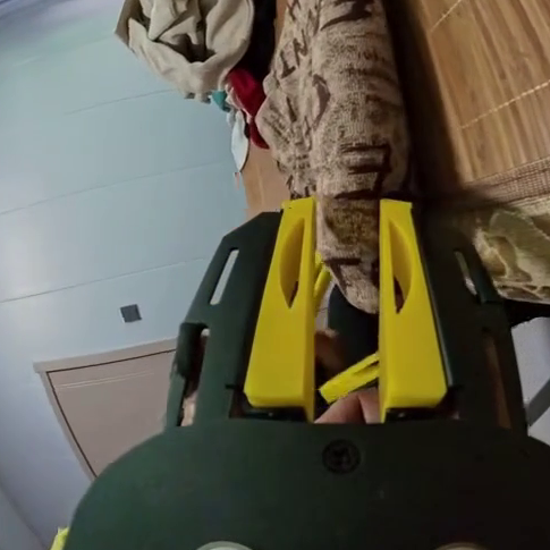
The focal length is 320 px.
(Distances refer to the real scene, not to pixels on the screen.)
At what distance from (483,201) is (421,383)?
0.15 meters

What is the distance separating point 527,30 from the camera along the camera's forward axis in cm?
8.6

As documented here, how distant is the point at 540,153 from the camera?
0.11m

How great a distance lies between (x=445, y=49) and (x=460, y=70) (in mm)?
20

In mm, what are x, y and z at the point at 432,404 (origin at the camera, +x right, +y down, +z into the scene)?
(32, 29, 60)

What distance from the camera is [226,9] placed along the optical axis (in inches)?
18.93

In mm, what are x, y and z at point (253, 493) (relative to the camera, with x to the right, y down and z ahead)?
(-5, 37, 48)

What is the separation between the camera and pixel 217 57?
1.784 ft

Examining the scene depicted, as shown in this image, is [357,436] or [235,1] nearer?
[357,436]

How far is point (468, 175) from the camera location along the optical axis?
0.16 metres

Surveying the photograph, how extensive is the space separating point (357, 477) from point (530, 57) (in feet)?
0.59

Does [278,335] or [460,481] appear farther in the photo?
[278,335]

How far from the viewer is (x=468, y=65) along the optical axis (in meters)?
0.13

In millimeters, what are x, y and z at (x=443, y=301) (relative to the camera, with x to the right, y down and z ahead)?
(42, 8, 73)

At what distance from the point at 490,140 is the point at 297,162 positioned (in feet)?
0.81

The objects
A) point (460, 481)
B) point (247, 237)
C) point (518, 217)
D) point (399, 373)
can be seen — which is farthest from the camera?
point (518, 217)

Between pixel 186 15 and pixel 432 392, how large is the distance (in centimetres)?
73.1

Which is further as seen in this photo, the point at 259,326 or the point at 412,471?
the point at 259,326

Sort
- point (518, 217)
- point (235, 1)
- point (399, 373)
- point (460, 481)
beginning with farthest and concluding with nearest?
point (235, 1) → point (518, 217) → point (399, 373) → point (460, 481)

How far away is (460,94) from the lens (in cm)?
14.4

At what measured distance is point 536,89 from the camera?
0.318 feet

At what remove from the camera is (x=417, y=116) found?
0.19 m

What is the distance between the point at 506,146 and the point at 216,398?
6.88 inches
